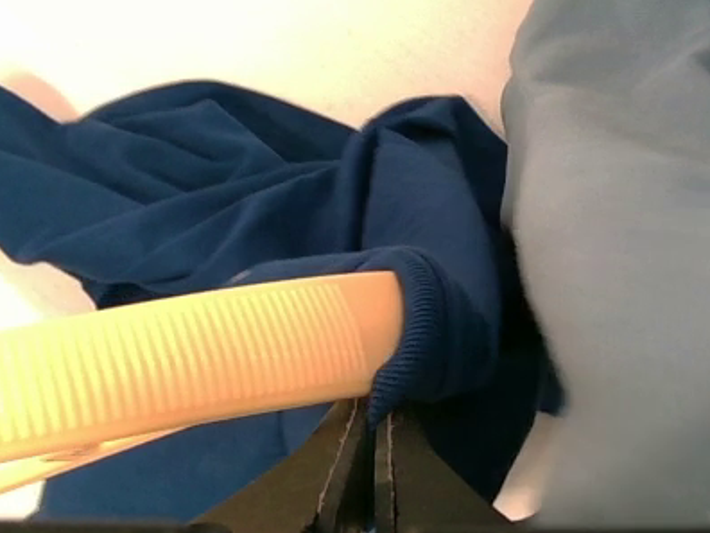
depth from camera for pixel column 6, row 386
11.8 cm
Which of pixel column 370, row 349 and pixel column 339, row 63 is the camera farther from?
Pixel column 339, row 63
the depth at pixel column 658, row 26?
25.6 cm
